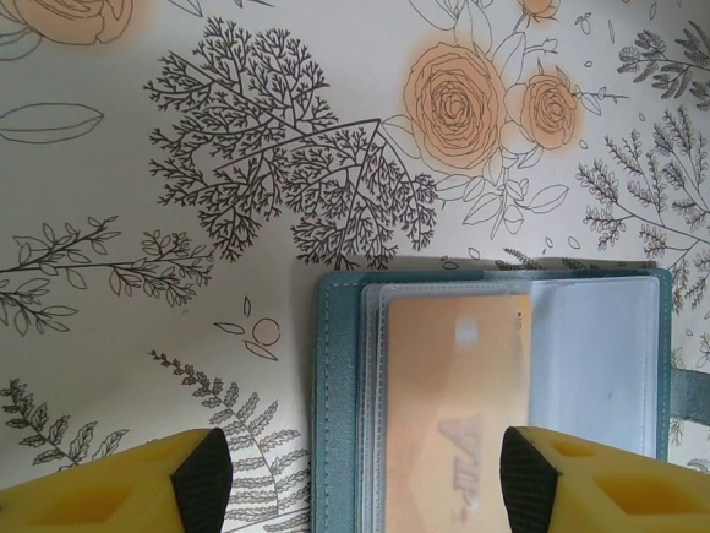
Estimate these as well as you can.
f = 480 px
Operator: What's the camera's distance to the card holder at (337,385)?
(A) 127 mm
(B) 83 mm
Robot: (A)
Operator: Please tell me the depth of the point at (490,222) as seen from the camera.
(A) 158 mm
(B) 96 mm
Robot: (A)
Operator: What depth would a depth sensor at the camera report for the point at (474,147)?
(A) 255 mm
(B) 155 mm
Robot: (B)
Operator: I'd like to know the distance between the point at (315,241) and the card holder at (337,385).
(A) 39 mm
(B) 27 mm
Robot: (A)
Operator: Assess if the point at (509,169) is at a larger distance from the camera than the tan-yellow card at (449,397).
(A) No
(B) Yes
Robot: (B)
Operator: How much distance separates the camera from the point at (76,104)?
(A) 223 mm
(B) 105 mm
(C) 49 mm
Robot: (B)
